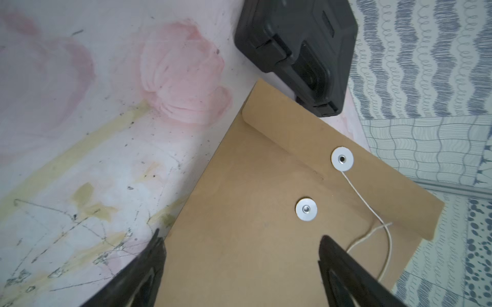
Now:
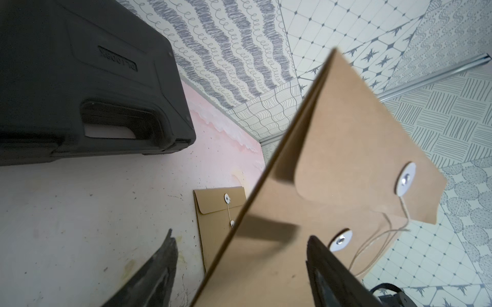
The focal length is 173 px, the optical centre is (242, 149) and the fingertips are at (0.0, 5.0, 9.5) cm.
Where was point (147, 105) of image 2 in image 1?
[327, 65]
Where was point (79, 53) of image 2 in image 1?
[314, 10]
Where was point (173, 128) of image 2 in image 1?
[332, 92]
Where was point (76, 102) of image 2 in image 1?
[302, 39]
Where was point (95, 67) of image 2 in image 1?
[316, 22]
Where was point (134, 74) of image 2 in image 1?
[330, 38]
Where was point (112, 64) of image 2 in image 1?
[323, 25]
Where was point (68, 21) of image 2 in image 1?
out of view
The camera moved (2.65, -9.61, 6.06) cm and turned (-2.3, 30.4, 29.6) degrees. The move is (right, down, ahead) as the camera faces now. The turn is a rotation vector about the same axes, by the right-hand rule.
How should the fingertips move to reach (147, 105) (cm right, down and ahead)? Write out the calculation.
Match in image 1: (327, 65)
Lens distortion: small
With the camera's turn undone = (327, 65) rotated by (2.3, -30.4, -29.6) degrees = (182, 53)
Parallax in y = 53 - 105 = -52 px
Pixels from centre = 53 - 149 = -96 px
Depth = (focal length * move down - pixels from centre * move ahead) / parallax = (173 * (-9.61) - (-96) * 6.06) / (-52) = (-1662.53 - (-581.76)) / (-52) = -1080.77 / (-52) = 20.8 cm
Right of the camera ~ -11.4 cm
Down from the camera ~ -5.0 cm
Offset = (right, down, depth) - fingertips = (-11.4, -5.0, 20.8) - (0.0, 5.0, 9.5) = (-11.4, -10.0, 11.3) cm
Is that point where the fingertips would close? no
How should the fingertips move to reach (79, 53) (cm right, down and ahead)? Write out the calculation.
Match in image 1: (314, 10)
Lens distortion: small, but non-square pixels can throw off triangulation
Estimated depth ~ 16.1 cm
Right of the camera ~ -15.2 cm
Down from the camera ~ -8.4 cm
Offset = (right, down, depth) - fingertips = (-15.2, -8.4, 16.1) - (0.0, 5.0, 9.5) = (-15.2, -13.4, 6.6) cm
Is that point where the fingertips would close? no
